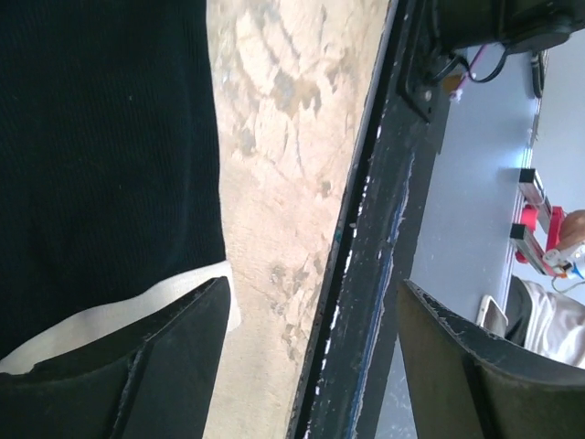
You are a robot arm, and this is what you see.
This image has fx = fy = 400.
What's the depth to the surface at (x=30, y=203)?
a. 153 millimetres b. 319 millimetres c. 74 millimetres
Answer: a.
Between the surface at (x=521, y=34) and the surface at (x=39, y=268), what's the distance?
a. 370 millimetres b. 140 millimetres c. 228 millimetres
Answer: a.
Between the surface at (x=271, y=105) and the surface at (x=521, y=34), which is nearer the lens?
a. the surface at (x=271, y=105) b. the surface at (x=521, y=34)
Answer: a.
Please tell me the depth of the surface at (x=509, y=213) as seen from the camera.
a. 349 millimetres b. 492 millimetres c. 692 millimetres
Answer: c.
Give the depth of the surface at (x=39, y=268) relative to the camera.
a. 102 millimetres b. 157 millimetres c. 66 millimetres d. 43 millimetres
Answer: b.
